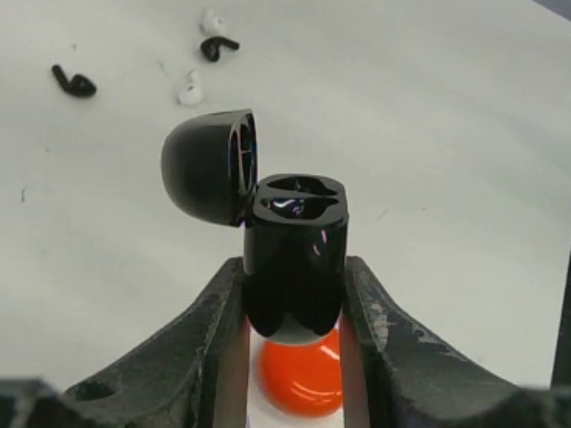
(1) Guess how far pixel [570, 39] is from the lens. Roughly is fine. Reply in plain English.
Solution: Maybe 0.60 meters.
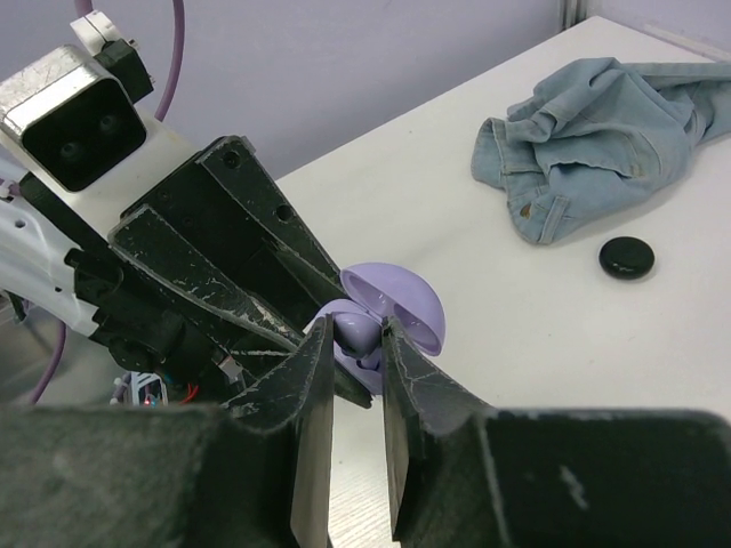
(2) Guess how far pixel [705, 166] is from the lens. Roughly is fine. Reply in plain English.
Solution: Maybe 0.50 meters.
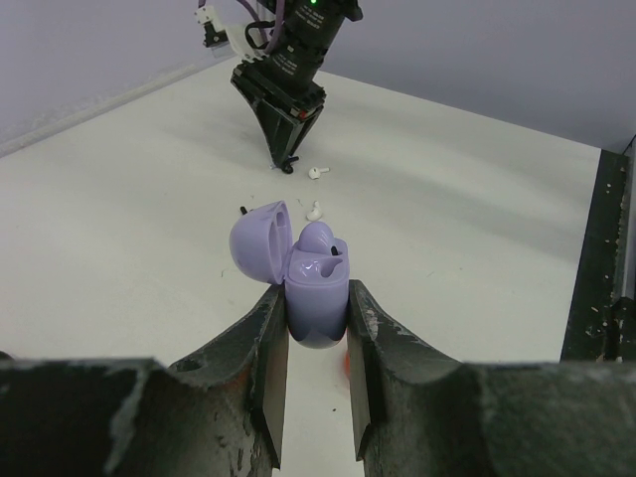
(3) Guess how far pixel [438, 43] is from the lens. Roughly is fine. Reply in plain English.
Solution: Maybe 0.69 meters.
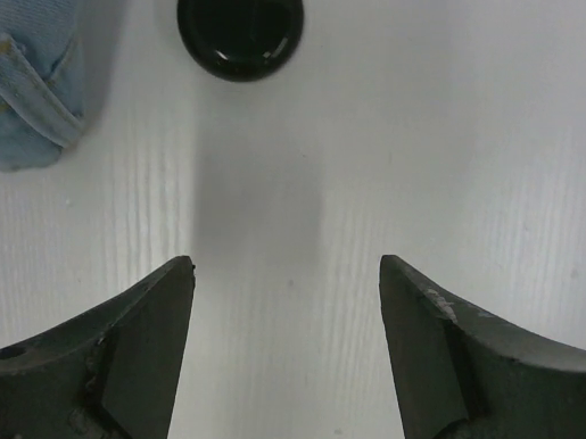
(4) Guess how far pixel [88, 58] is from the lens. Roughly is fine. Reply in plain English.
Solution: Maybe 0.18 meters.
